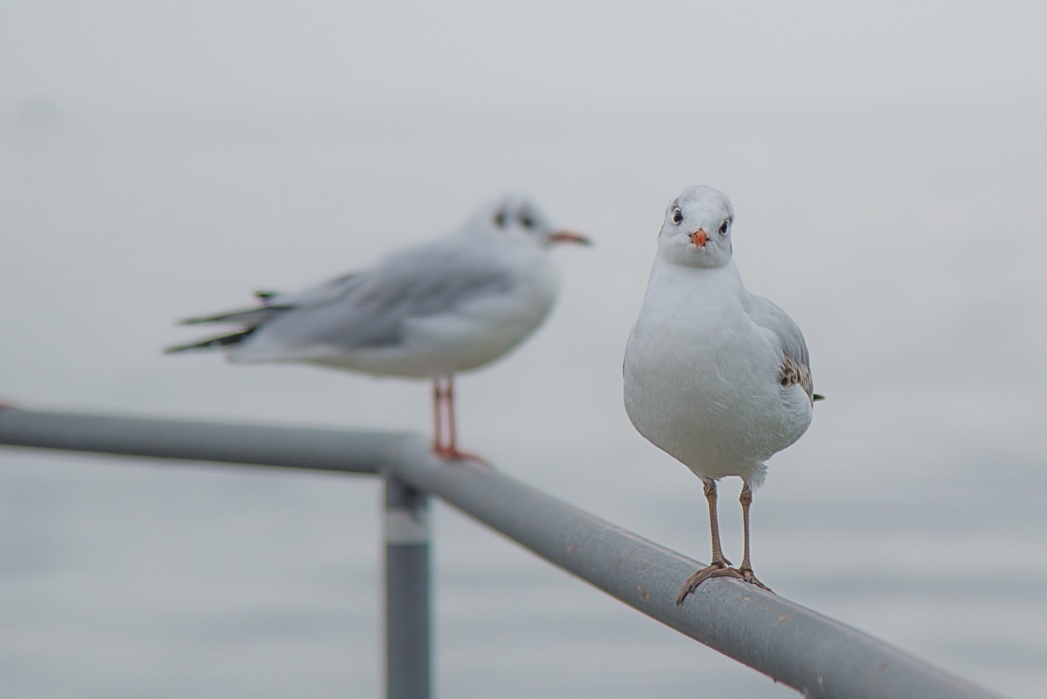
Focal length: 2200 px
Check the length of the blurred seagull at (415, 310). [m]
0.350m
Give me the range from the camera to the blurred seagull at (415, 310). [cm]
176.3cm
